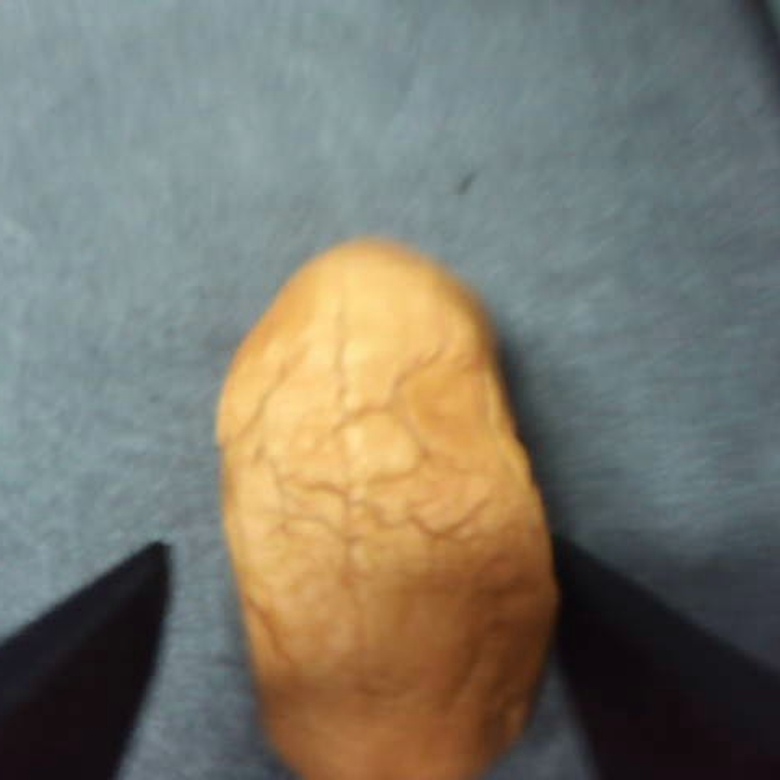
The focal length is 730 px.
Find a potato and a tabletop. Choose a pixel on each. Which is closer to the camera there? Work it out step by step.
Potato: pixel (384, 522), depth ≈ 10.6 cm
Tabletop: pixel (18, 293), depth ≈ 15.9 cm
Compare the depths: 10.6 < 15.9
Closer to the camera: potato
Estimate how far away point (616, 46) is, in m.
0.172
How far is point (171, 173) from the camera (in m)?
0.164
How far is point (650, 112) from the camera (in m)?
0.168
